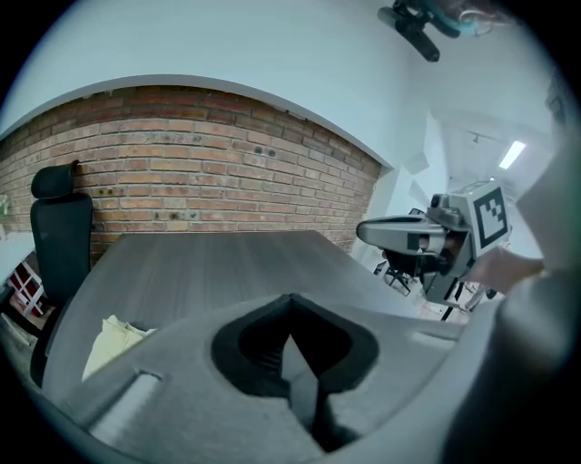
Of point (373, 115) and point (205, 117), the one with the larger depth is point (373, 115).
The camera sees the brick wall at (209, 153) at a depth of 50 centimetres.
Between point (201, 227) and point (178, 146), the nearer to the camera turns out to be point (178, 146).
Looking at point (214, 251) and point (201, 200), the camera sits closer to point (214, 251).
